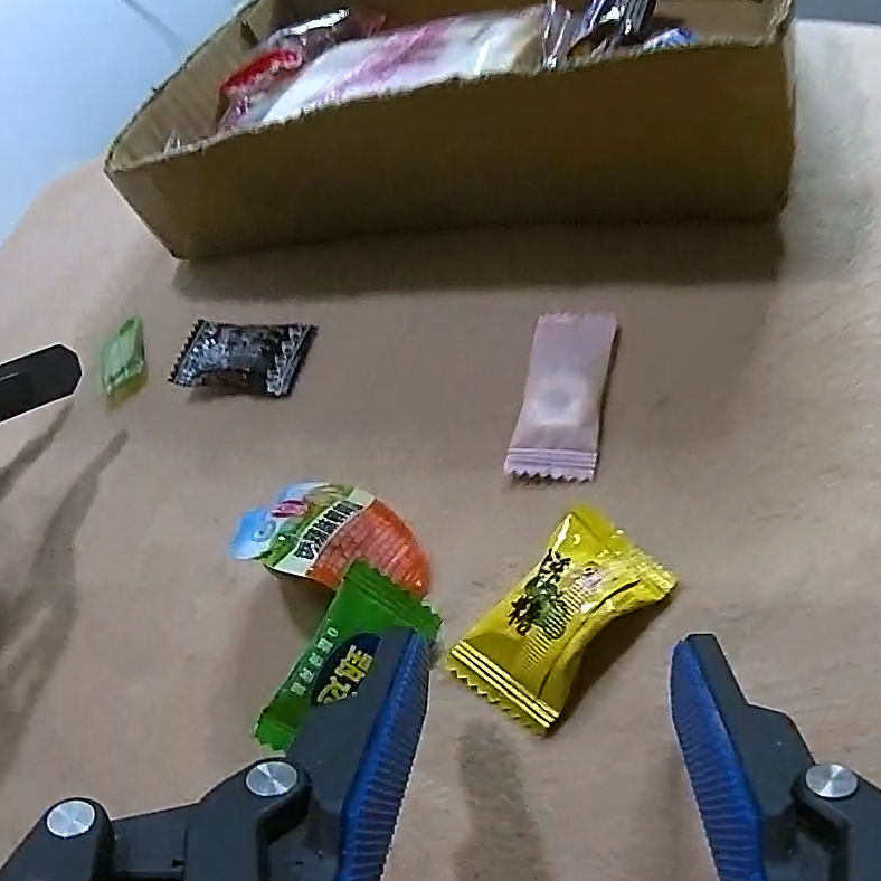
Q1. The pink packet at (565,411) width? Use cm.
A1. 2.1cm

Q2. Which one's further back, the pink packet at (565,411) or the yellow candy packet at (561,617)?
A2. The pink packet

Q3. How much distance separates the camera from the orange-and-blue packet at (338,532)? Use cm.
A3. 15.4cm

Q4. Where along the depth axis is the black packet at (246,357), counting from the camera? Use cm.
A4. 21.2cm

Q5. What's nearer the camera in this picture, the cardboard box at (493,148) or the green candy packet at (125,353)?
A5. The cardboard box

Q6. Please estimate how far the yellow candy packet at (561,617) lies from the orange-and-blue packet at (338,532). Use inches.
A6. 2.2in

